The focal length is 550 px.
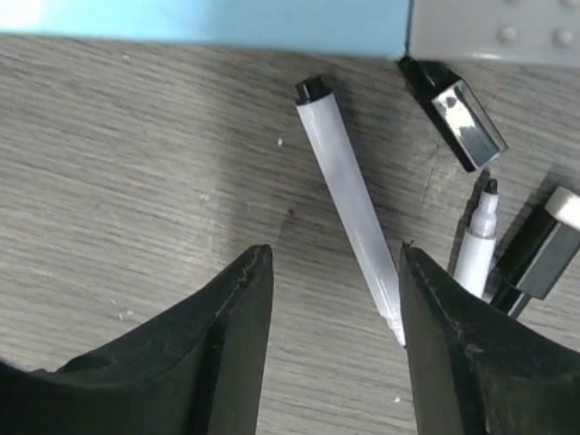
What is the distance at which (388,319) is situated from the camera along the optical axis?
160 millimetres

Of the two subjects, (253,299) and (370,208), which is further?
(370,208)

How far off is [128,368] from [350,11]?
1.99 inches

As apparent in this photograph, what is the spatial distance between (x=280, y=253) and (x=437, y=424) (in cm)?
8.3

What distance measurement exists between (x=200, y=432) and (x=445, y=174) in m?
0.10

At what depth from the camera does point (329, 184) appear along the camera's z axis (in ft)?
0.49

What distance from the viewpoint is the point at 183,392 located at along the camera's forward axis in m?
0.07

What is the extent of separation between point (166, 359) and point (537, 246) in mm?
110

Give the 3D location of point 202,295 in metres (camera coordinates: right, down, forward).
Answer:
(-0.016, 0.015, 0.108)

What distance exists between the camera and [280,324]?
17.1cm

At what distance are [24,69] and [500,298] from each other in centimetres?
14.3

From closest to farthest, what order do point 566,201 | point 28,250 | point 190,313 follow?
point 190,313, point 566,201, point 28,250

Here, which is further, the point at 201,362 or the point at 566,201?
the point at 566,201

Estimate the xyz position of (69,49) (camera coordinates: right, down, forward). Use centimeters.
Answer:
(-5.6, -4.3, 14.4)

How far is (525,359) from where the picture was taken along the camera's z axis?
0.227 feet

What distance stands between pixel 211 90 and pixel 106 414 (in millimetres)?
108

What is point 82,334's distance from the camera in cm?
17.6

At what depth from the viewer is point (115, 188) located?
0.16m

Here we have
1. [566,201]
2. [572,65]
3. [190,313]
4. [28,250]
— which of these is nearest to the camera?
[572,65]

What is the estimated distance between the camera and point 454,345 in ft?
0.26

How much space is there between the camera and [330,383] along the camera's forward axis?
7.02 inches

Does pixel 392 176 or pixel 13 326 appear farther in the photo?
pixel 13 326

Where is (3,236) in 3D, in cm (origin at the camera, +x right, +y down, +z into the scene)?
(-8.1, 0.5, 16.5)
